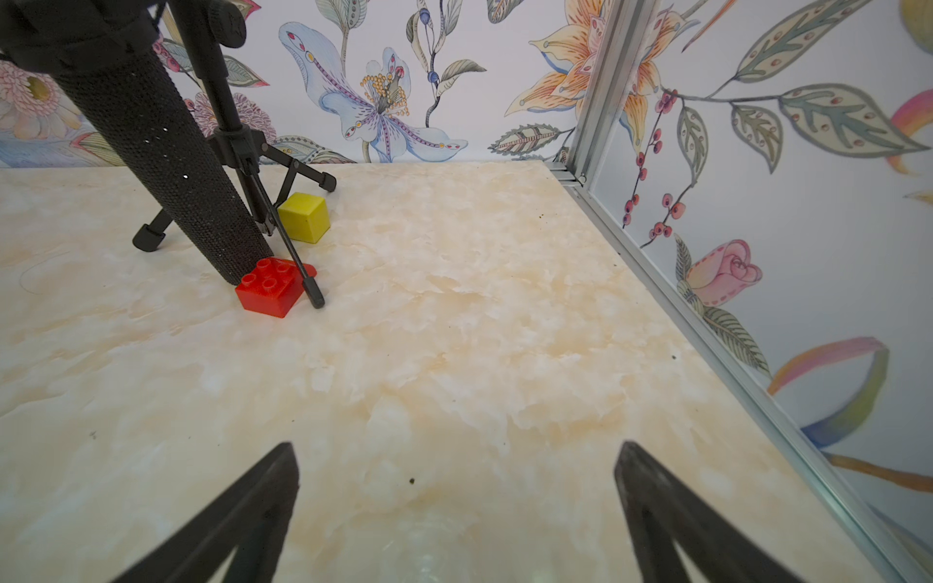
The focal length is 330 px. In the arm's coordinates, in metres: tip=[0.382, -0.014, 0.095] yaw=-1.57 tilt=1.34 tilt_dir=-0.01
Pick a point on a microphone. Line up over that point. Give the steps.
Microphone: at (166, 166)
Spot straight below the gripper: (445, 549)
Error right in the picture ≈ -0.155 m
Error up in the picture ≈ 0.123 m
Picture right, in the arm's axes = (cos(yaw), sin(yaw)) = (cos(-1.57), sin(-1.57)) = (0.001, -1.000)
Picture up, in the arm's axes = (-sin(yaw), cos(yaw)) = (1.000, 0.001)
Move = error right × picture right + error up × picture up = -0.155 × (0.001, -1.000) + 0.123 × (1.000, 0.001) = (0.123, 0.155) m
Goal = tip + move = (0.382, -0.014) + (0.123, 0.155) = (0.505, 0.141) m
Distance to move = √(0.123² + 0.155²) = 0.198 m
Already lined up (within 0.02 m)? 0.198 ≥ 0.02, so no
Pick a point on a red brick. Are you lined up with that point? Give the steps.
Red brick: at (273, 288)
Spot straight below the gripper: (445, 549)
Error right in the picture ≈ -0.124 m
Error up in the picture ≈ 0.126 m
Picture right, in the arm's axes = (cos(yaw), sin(yaw)) = (cos(-1.57), sin(-1.57)) = (0.001, -1.000)
Picture up, in the arm's axes = (-sin(yaw), cos(yaw)) = (1.000, 0.001)
Move = error right × picture right + error up × picture up = -0.124 × (0.001, -1.000) + 0.126 × (1.000, 0.001) = (0.126, 0.124) m
Goal = tip + move = (0.382, -0.014) + (0.126, 0.124) = (0.508, 0.110) m
Distance to move = √(0.126² + 0.124²) = 0.177 m
Lined up (within 0.02 m)? 0.177 ≥ 0.02, so no
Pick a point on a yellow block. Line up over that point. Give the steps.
Yellow block: at (304, 217)
Spot straight below the gripper: (445, 549)
Error right in the picture ≈ -0.130 m
Error up in the picture ≈ 0.204 m
Picture right, in the arm's axes = (cos(yaw), sin(yaw)) = (cos(-1.57), sin(-1.57)) = (0.001, -1.000)
Picture up, in the arm's axes = (-sin(yaw), cos(yaw)) = (1.000, 0.001)
Move = error right × picture right + error up × picture up = -0.130 × (0.001, -1.000) + 0.204 × (1.000, 0.001) = (0.204, 0.130) m
Goal = tip + move = (0.382, -0.014) + (0.204, 0.130) = (0.586, 0.116) m
Distance to move = √(0.204² + 0.130²) = 0.242 m
Already lined up (within 0.02 m)? 0.242 ≥ 0.02, so no
